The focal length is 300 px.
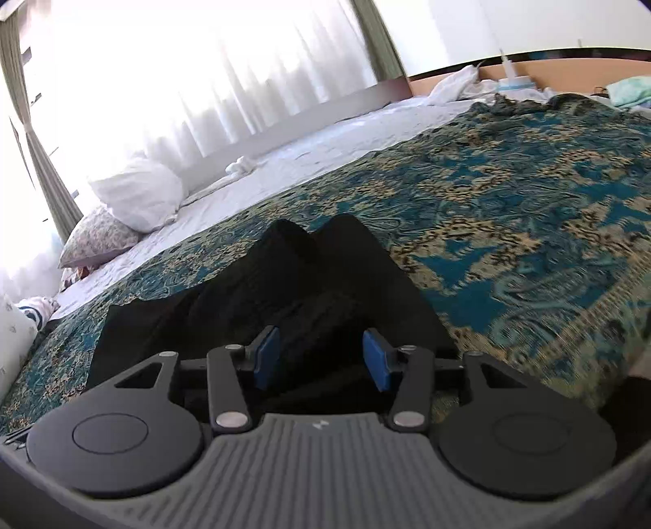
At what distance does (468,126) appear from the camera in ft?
1.82

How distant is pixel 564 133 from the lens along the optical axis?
33.8cm

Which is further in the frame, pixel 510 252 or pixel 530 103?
pixel 530 103

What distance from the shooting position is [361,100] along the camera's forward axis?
1.66 m

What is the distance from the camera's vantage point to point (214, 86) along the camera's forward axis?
1457 mm

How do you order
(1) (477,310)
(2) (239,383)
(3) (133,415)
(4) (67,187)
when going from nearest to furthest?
(3) (133,415), (2) (239,383), (1) (477,310), (4) (67,187)

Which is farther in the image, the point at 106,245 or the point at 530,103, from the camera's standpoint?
the point at 106,245

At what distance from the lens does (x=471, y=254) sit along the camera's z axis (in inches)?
9.11

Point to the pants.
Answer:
(293, 285)

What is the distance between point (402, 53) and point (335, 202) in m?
1.48

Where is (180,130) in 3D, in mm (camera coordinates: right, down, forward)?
(-821, -742, 1520)

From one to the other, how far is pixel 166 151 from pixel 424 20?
156.8 centimetres

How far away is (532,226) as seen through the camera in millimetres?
220

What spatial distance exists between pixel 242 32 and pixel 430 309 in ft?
6.14

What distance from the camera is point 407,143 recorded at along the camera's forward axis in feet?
2.04

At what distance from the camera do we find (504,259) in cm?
20.6

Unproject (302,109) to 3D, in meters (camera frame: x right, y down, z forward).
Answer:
(-0.115, -0.869, 1.631)

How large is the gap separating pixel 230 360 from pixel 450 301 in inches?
6.40
